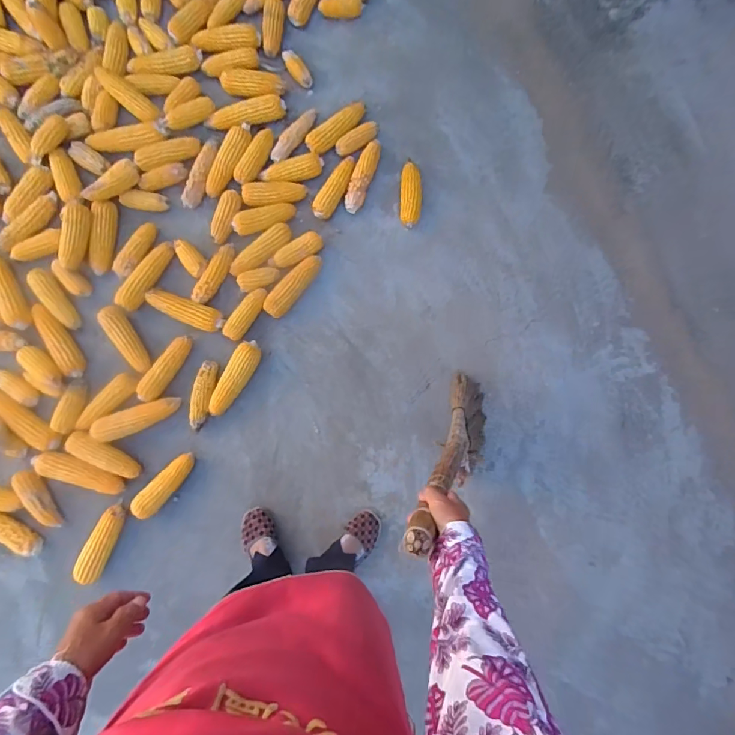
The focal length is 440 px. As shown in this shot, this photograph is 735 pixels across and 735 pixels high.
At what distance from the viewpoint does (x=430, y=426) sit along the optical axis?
1.195 metres

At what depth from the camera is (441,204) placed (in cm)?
126.5

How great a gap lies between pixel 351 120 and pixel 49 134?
85.0 cm

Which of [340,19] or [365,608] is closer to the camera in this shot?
[365,608]

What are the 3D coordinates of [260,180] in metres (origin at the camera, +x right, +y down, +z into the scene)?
(-0.300, -0.524, 1.242)

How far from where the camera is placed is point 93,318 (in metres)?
1.211

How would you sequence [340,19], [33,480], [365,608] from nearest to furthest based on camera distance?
1. [365,608]
2. [33,480]
3. [340,19]

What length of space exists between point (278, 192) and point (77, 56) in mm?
725

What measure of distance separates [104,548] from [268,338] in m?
0.668

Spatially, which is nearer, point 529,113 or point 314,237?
point 314,237

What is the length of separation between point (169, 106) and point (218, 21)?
32.0cm

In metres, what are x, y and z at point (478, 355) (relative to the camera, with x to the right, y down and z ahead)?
(0.308, -0.032, 1.225)

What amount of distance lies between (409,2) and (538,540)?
5.452 feet

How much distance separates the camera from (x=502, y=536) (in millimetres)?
1213

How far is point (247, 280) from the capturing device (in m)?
1.204

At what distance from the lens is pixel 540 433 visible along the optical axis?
1217 mm

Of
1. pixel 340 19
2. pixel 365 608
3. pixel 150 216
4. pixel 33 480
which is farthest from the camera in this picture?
pixel 340 19

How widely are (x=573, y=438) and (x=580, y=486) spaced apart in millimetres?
133

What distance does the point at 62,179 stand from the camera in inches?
49.16

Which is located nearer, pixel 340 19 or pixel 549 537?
pixel 549 537

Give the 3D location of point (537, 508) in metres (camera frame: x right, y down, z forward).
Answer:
(0.465, 0.386, 1.216)

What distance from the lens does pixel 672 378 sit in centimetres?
125.5

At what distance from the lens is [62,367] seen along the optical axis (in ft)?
3.807
